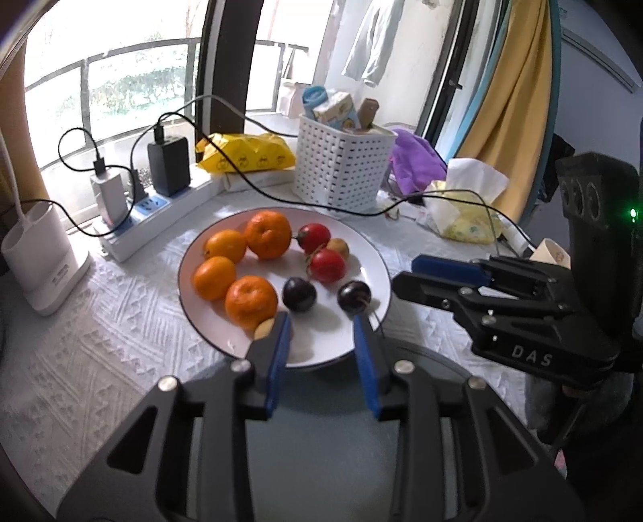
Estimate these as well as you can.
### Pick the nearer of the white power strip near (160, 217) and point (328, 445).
Point (328, 445).

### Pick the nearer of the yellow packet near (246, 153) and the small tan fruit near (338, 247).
The small tan fruit.

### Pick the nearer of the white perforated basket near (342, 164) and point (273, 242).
Point (273, 242).

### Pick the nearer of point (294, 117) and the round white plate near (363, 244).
The round white plate near (363, 244).

